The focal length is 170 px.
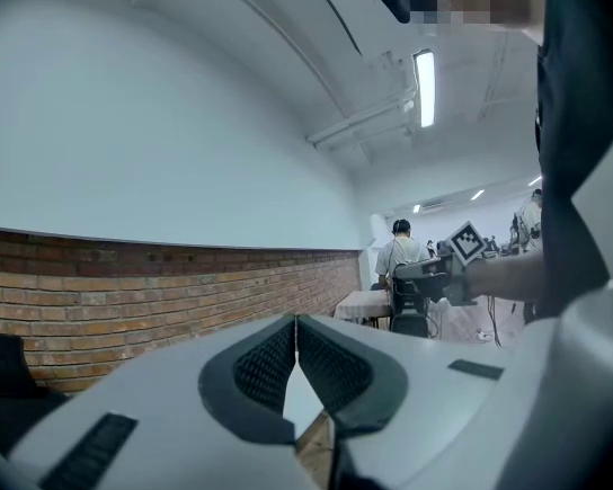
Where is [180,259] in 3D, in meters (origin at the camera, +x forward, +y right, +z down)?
(0.724, -0.629, 0.083)

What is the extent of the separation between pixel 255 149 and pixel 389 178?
2.873 metres

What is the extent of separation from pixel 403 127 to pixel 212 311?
3088 mm

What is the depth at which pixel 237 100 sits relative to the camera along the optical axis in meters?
0.962

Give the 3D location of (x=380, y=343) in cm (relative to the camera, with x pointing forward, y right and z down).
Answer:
(7.3, 3.5, 4.7)

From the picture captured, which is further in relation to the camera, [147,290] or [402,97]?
[402,97]

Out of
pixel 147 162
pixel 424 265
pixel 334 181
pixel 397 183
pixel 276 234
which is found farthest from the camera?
pixel 397 183

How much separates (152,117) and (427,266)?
3.853 ft

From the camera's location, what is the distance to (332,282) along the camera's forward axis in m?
2.183

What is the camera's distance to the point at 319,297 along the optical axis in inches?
71.76

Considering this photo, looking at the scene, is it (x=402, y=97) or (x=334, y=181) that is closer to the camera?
(x=402, y=97)

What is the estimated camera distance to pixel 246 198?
0.968 m

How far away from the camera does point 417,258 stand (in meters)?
1.362

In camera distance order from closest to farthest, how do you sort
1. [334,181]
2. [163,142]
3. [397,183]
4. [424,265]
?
[424,265] < [163,142] < [334,181] < [397,183]

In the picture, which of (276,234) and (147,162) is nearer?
(147,162)

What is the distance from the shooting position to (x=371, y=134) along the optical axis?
230.3 centimetres

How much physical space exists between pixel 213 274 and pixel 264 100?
1.584 meters

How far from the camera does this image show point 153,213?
524mm

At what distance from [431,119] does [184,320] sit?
3188 millimetres

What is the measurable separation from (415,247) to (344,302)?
1.112 meters

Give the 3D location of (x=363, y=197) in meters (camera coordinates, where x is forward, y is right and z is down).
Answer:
(3.293, 1.160, -0.945)

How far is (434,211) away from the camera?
4.808 m

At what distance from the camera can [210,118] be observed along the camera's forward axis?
2.518ft
